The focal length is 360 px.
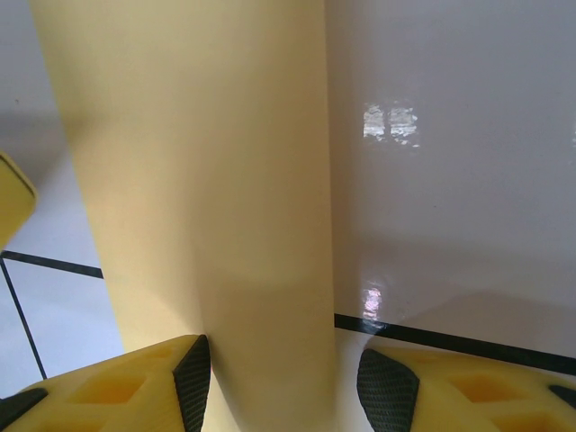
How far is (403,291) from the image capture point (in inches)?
2.73

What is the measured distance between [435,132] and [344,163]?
16mm

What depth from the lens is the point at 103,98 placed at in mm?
81

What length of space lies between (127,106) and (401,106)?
58mm

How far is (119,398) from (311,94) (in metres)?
0.07

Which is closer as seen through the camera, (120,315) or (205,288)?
(205,288)

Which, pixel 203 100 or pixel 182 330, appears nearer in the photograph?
pixel 203 100

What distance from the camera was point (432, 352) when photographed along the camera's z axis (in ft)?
0.24

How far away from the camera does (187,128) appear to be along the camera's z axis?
0.07m

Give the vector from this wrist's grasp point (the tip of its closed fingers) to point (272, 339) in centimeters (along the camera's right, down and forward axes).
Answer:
(-0.6, -0.6, -0.9)

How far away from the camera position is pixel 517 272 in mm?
60

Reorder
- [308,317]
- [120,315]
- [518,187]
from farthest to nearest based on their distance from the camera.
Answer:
[120,315] → [308,317] → [518,187]

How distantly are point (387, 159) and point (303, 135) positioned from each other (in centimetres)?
1.5

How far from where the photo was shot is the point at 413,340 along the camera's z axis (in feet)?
0.24

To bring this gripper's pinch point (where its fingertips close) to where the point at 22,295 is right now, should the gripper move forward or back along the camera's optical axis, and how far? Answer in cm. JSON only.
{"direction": "forward", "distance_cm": 4.1}

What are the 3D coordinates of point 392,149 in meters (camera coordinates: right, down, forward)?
(0.018, -0.012, 0.061)

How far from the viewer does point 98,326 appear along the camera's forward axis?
0.12 m

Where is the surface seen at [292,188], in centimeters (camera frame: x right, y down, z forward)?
(0.1, -0.6, 6.8)

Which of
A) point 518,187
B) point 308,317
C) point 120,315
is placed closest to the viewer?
point 518,187

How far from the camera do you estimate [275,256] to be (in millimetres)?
75

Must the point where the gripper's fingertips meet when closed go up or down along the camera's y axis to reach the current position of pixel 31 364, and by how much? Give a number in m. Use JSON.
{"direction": "down", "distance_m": 0.029}

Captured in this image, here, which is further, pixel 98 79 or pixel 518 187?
pixel 98 79

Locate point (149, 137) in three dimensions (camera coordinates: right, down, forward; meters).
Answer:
(-0.031, -0.018, 0.078)

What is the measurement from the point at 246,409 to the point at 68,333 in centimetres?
7.7

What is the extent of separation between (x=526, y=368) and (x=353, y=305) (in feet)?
0.11

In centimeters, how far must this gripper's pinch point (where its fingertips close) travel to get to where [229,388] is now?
2.2

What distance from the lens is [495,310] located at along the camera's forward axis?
0.06 m
